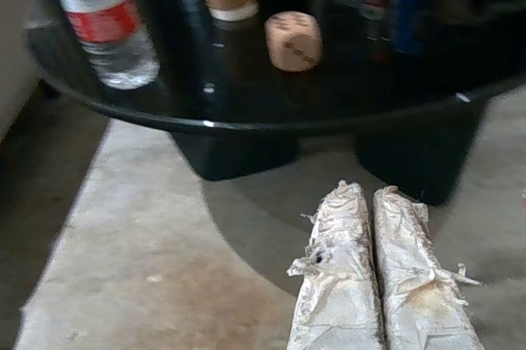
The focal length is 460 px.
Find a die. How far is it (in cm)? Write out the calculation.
Position in the image: (294, 39)
Edge pixels: (289, 10), (298, 72)
Apparent size = √((298 − 289)² + (72 − 10)²) = 63 px
True size ≈ 6.9 cm
Depth = focal length × true size ÷ apparent size = 460 × 6.9 ÷ 63 = 50.4 cm
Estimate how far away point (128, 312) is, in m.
0.852
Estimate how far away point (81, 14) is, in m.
0.469
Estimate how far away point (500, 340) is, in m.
0.754
